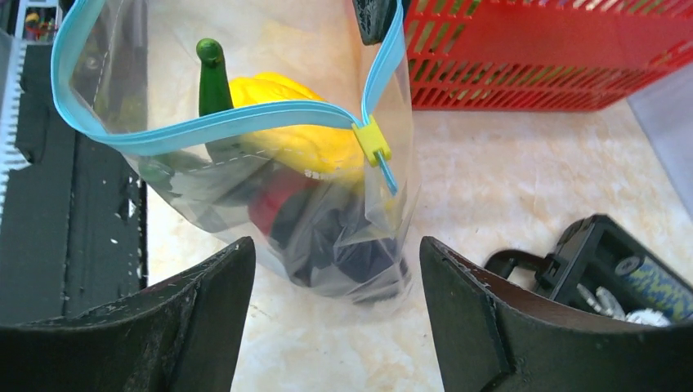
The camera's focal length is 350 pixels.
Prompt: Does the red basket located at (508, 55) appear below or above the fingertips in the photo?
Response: Above.

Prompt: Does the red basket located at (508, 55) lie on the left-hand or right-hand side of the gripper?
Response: Right.

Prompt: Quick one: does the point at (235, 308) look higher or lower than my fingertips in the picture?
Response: Lower.

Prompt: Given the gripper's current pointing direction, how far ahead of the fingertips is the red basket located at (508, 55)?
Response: 26.6 cm.

